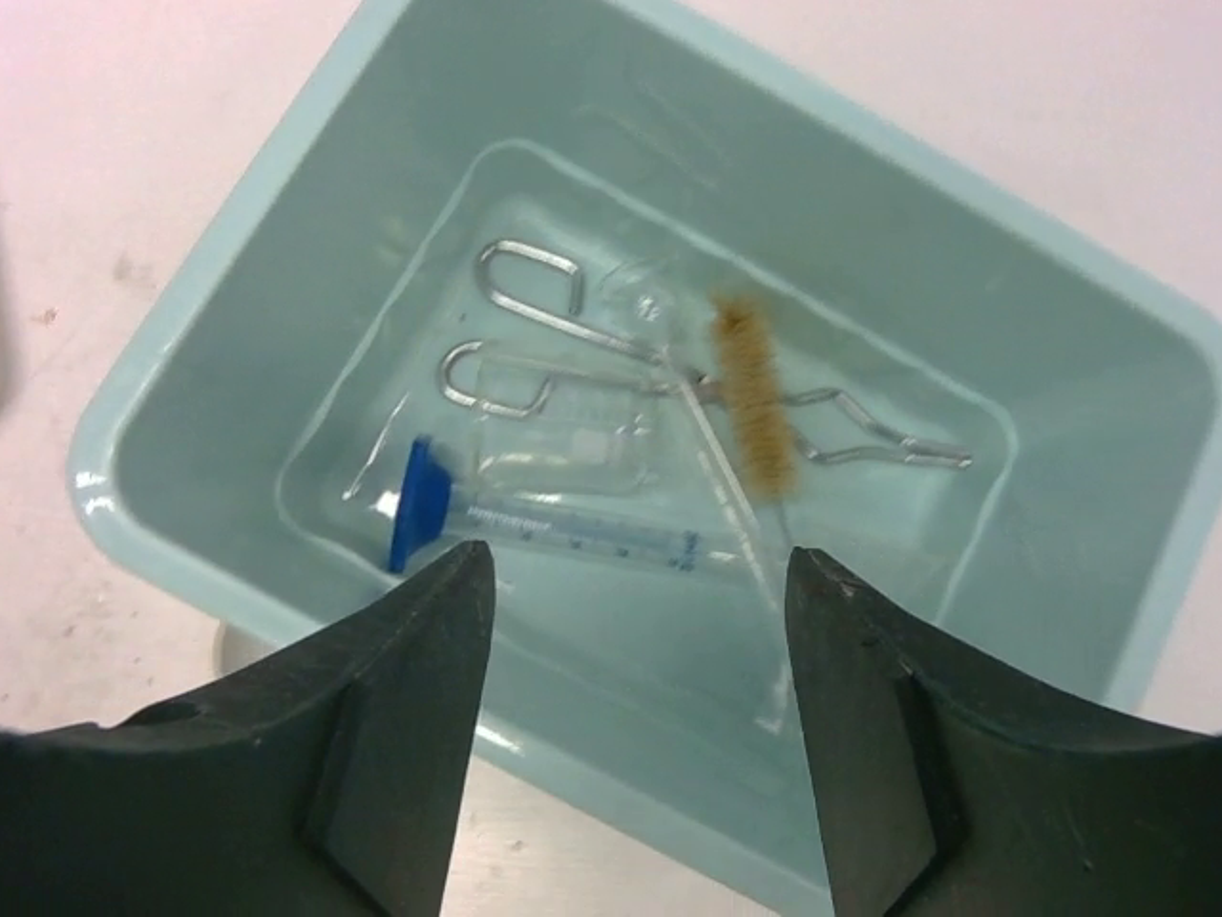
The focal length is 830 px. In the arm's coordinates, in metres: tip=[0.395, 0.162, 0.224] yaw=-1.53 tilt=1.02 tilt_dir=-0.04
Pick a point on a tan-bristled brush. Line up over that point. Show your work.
Tan-bristled brush: at (747, 381)
Where the gripper would land: (584, 567)
Error right in the image ≈ 0.067 m
Error up in the image ≈ 0.079 m
Image right, in the arm's axes = (cos(yaw), sin(yaw)) = (cos(-1.53), sin(-1.53)) = (0.041, -0.999)
Image up, in the arm's axes = (-sin(yaw), cos(yaw)) = (0.999, 0.041)
Move = error right × image right + error up × image up = 0.067 × (0.041, -0.999) + 0.079 × (0.999, 0.041) = (0.082, -0.064) m
New position = tip + move = (0.395, 0.162) + (0.082, -0.064) = (0.477, 0.098) m
Length of the move = √(0.082² + (-0.064)²) = 0.104 m
Lined up before the move (within 0.02 m)? 0.104 ≥ 0.02, so no
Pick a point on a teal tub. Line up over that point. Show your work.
Teal tub: at (579, 125)
Where the gripper would land: (584, 567)
Error right in the image ≈ -0.007 m
Error up in the image ≈ 0.163 m
Image right, in the arm's axes = (cos(yaw), sin(yaw)) = (cos(-1.53), sin(-1.53)) = (0.041, -0.999)
Image up, in the arm's axes = (-sin(yaw), cos(yaw)) = (0.999, 0.041)
Move = error right × image right + error up × image up = -0.007 × (0.041, -0.999) + 0.163 × (0.999, 0.041) = (0.163, 0.014) m
New position = tip + move = (0.395, 0.162) + (0.163, 0.014) = (0.558, 0.176) m
Length of the move = √(0.163² + 0.014²) = 0.164 m
Lined up before the move (within 0.02 m)? 0.164 ≥ 0.02, so no
